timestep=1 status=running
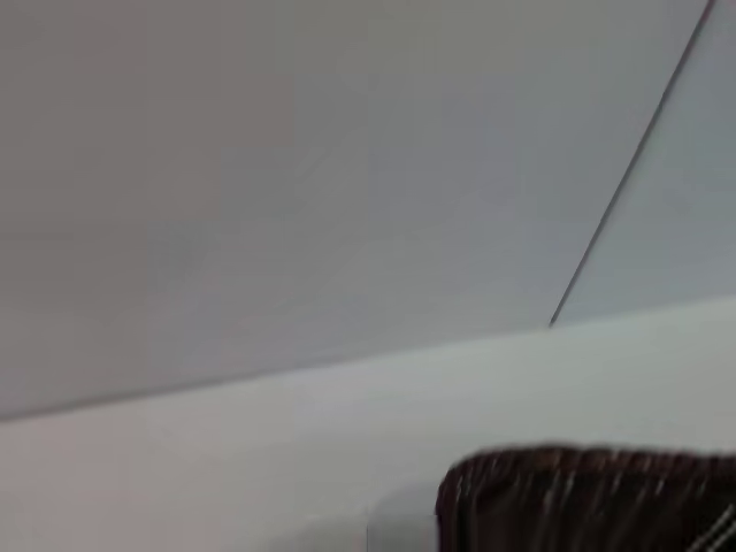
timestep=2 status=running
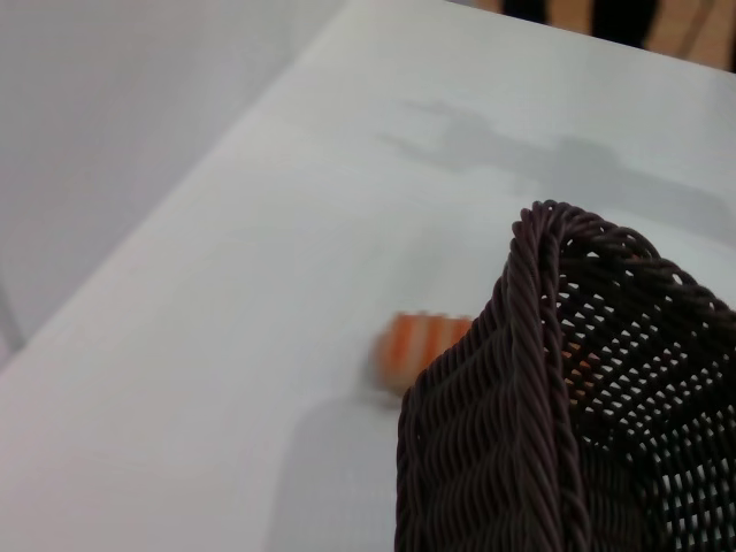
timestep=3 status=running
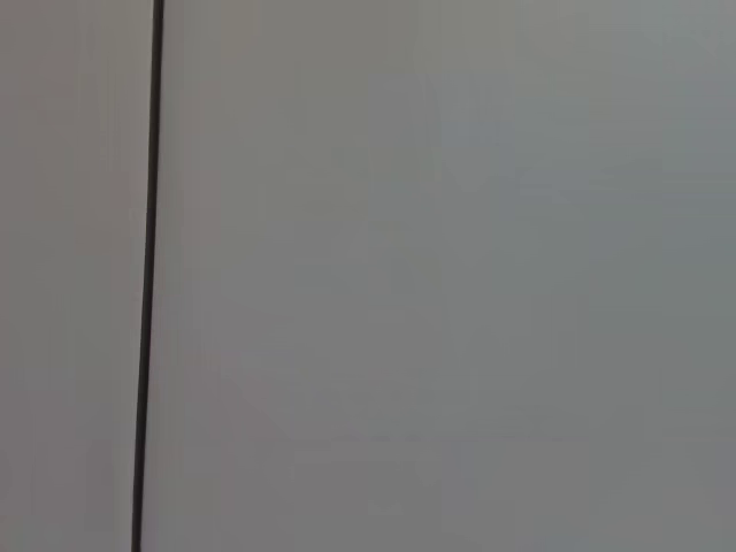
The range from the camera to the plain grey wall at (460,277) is 347 millimeters.
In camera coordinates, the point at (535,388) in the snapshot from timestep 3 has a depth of 360 millimeters.
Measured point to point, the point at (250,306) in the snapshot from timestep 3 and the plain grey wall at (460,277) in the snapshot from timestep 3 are 104 millimeters apart.
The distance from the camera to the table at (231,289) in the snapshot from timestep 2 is 559 millimeters.
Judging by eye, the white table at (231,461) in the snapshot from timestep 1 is 451 millimeters from the camera.
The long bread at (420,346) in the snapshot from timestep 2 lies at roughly 499 millimeters from the camera.
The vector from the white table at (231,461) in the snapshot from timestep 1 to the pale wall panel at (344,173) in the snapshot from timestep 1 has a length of 204 millimeters.
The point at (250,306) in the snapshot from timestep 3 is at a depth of 326 millimeters.
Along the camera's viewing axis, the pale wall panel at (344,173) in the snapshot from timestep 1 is 373 millimeters out.
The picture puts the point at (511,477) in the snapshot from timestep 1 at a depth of 339 millimeters.
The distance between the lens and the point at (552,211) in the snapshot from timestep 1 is 454 millimeters.
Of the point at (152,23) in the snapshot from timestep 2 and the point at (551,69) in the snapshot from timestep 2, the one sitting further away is the point at (551,69) in the snapshot from timestep 2.
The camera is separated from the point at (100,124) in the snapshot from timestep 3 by 304 millimeters.
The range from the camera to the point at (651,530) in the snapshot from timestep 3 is 377 millimeters.
